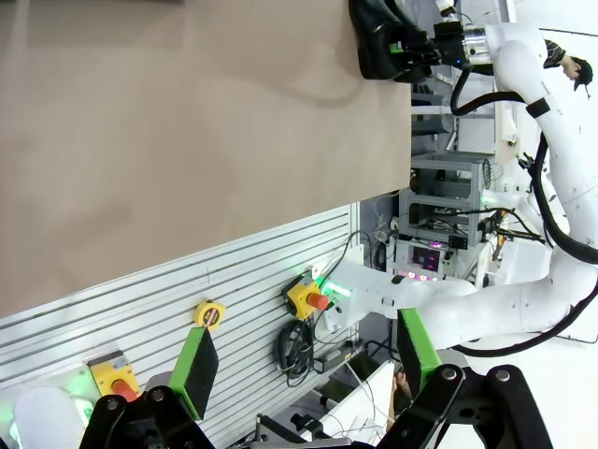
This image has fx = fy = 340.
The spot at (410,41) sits 25.1 inches from the camera.
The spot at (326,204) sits 27.0 inches from the camera.
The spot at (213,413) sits 28.9 inches from the camera.
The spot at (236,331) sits 29.6 inches from the camera.
